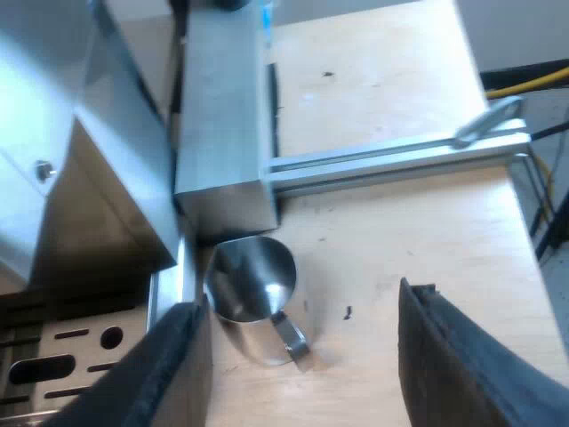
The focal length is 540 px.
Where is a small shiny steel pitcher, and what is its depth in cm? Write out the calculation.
Location: (255, 291)
Edges: (245, 237), (271, 364)
Apparent span = sqrt((271 - 245)^2 + (364 - 237)^2) = 130 px
True span: about 10.8 cm
Distance from the camera = focal length * true span / apparent span = 540 * 10.8 / 130 = 44.9 cm
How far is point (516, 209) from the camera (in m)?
0.495
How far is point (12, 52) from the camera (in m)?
0.275
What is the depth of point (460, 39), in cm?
62.4
